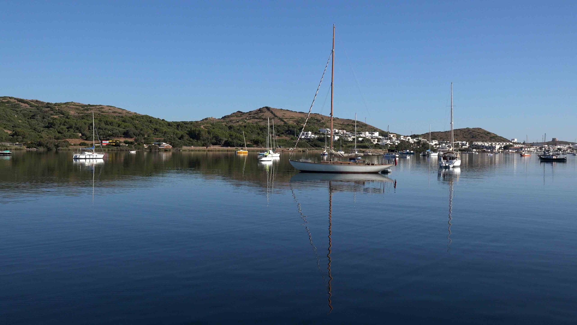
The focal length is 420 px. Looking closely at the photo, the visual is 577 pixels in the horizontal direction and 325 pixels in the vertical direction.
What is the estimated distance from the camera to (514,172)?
5306 centimetres

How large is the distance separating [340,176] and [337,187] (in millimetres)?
10940

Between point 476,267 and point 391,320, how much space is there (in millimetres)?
4344

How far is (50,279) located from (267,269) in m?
4.86

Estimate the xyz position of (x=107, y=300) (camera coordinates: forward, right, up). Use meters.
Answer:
(8.08, -3.51, -2.67)

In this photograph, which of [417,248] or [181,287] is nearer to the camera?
[181,287]

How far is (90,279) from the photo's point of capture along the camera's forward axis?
9.25m

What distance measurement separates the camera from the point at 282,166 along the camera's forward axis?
201 ft

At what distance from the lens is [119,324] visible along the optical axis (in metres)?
7.11

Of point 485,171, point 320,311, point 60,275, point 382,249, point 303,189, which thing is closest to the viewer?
point 320,311

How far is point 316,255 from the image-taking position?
37.8ft

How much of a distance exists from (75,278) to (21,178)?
96.1 feet

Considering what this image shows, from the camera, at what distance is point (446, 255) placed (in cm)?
1173

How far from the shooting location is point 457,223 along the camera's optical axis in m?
16.8

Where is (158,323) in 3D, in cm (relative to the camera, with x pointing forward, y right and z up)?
(716, -223, -276)

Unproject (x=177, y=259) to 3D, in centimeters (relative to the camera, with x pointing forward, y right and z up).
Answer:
(1097, -292, -254)

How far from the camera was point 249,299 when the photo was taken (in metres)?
8.27

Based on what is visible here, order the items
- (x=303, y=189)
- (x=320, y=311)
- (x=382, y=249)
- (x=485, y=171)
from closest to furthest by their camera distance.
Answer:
(x=320, y=311), (x=382, y=249), (x=303, y=189), (x=485, y=171)

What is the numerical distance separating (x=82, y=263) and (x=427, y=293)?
27.2 ft

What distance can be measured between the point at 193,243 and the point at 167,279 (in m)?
3.36

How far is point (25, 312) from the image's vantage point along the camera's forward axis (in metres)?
7.51

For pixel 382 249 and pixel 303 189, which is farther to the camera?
pixel 303 189

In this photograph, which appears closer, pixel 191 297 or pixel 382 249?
pixel 191 297
